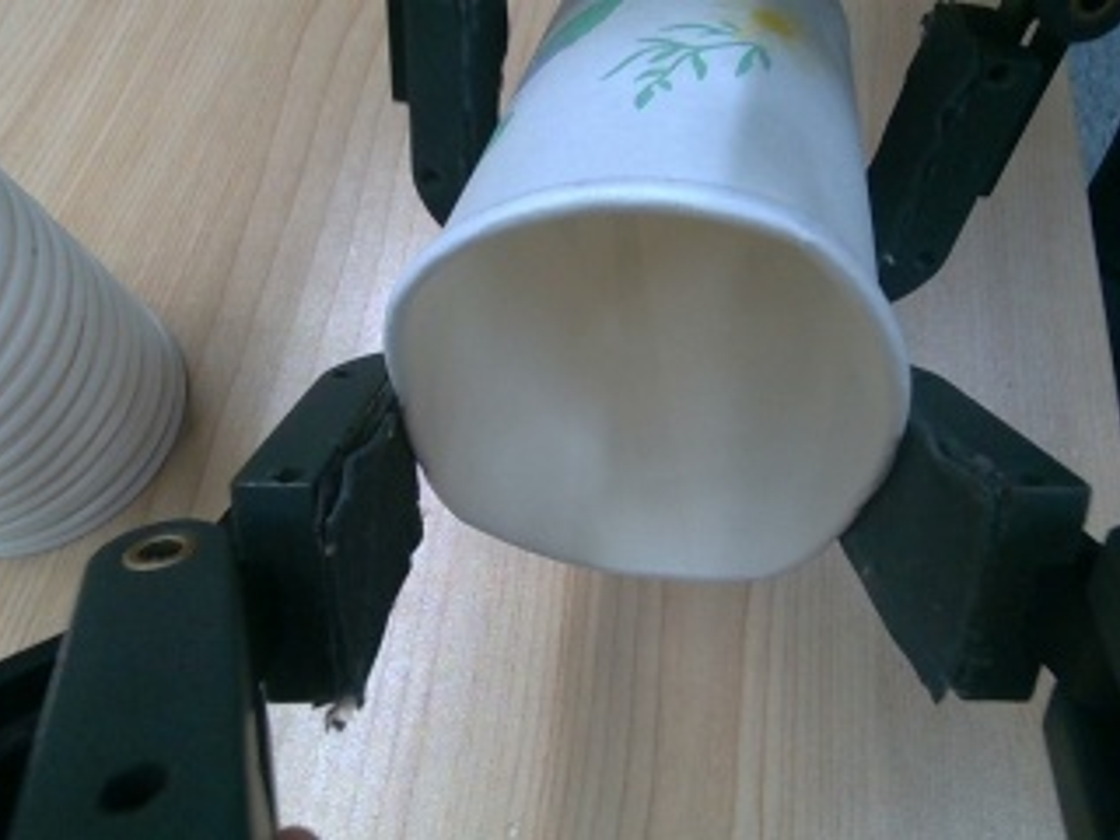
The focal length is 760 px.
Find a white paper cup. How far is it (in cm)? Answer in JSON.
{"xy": [645, 358], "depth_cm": 8.1}
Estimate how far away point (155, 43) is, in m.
0.24
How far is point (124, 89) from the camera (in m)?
0.23
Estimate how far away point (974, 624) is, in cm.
7.4
